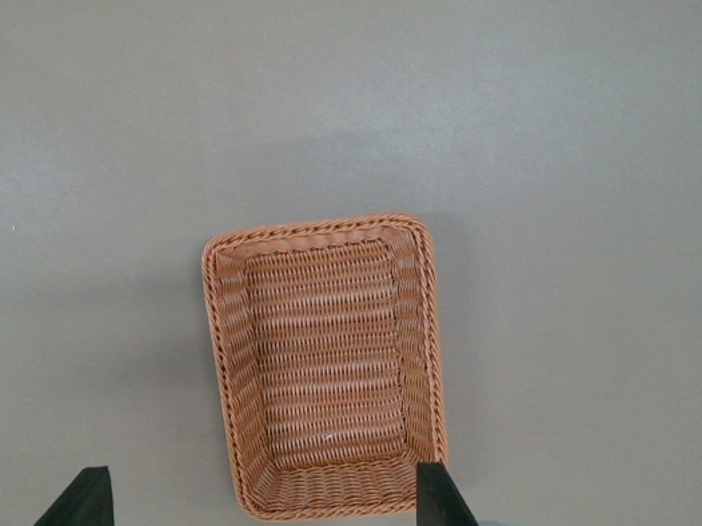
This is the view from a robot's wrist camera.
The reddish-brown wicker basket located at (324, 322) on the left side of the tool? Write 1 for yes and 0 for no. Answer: 0
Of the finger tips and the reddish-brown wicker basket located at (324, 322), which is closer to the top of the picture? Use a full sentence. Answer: The reddish-brown wicker basket located at (324, 322) is nearer the top of the picture than the finger tips.
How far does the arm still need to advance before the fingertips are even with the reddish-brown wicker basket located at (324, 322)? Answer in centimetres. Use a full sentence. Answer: In the pointing direction, the distance still to close between the jaws and the reddish-brown wicker basket located at (324, 322) is 44.4 centimetres.
